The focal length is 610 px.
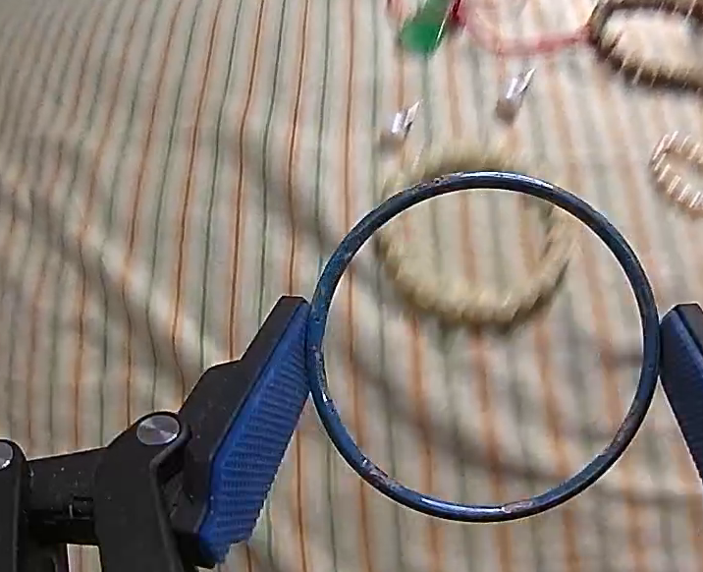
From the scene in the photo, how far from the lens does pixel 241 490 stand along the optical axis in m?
0.083

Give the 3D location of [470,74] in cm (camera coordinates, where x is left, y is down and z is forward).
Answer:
(-4.2, -7.6, 20.5)

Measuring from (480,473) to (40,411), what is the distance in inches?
5.43

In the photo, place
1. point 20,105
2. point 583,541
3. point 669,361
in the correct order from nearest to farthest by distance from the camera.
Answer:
point 669,361
point 583,541
point 20,105

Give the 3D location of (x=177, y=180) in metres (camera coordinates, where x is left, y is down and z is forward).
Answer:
(0.060, -0.033, 0.200)

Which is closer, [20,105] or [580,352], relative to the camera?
[580,352]

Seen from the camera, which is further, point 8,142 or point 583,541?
point 8,142

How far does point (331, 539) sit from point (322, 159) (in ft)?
0.388

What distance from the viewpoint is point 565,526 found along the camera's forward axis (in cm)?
15.5

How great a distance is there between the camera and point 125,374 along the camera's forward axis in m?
0.181

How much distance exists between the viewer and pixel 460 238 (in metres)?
0.185

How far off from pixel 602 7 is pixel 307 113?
0.409 ft

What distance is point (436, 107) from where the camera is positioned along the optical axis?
0.660ft

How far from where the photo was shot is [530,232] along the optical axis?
0.599 feet

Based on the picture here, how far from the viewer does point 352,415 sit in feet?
0.566

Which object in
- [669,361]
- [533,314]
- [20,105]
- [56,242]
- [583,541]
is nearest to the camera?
[669,361]

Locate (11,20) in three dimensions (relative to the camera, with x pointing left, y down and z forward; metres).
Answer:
(0.168, -0.110, 0.234)

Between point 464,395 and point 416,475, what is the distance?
2.7cm

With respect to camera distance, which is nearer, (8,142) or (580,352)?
(580,352)

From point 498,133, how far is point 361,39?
0.212 feet

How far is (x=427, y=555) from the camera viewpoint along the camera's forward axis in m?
0.158

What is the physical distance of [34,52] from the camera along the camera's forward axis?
0.226 metres

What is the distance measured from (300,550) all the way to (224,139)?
0.134 metres
